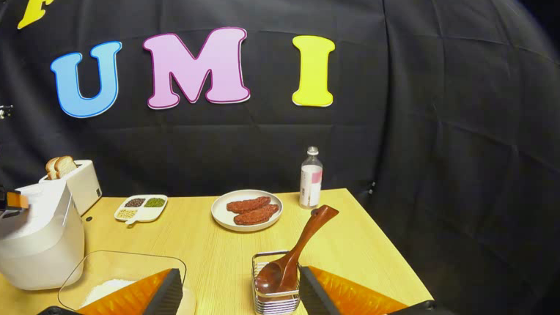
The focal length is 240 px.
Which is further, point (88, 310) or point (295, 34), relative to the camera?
point (295, 34)

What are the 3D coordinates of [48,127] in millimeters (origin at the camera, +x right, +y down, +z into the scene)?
(-869, -153, 567)

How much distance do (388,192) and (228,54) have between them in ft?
2.884

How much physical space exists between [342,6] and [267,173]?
0.862m

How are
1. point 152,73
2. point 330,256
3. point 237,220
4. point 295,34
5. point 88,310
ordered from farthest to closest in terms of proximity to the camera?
point 295,34, point 152,73, point 237,220, point 330,256, point 88,310

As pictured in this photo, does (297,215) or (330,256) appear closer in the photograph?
(330,256)

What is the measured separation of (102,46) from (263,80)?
0.609 meters

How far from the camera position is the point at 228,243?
51.2 cm

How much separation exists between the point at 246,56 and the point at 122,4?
0.543 m

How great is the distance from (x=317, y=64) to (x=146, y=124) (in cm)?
66.6

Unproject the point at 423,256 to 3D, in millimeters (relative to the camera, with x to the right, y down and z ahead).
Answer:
(599, 425, 737)

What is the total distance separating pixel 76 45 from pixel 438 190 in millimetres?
1452

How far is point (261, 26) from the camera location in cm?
72.9

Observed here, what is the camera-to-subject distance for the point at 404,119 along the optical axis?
0.859 metres

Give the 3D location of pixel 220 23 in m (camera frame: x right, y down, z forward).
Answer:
(-0.184, -0.543, 0.689)

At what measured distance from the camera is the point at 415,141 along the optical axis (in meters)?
0.822

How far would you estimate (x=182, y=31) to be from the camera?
66.0 cm

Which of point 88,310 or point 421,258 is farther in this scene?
point 421,258

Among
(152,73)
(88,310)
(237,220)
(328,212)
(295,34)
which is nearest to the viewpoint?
(88,310)

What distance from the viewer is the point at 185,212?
25.04 inches

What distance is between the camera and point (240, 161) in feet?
2.789

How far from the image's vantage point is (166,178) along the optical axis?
802mm

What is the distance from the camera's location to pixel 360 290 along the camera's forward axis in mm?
101
